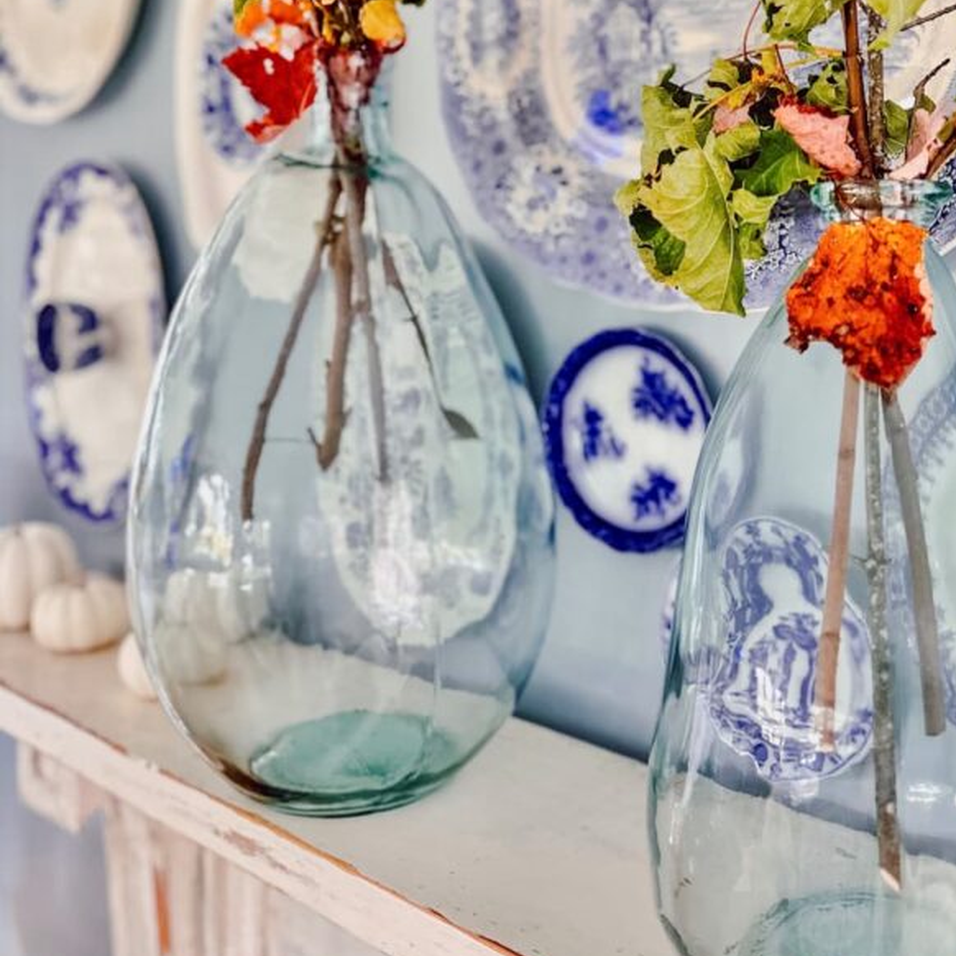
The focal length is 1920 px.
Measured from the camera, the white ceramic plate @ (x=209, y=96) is 142.8 cm away.
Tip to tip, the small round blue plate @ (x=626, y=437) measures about 13.3 cm.
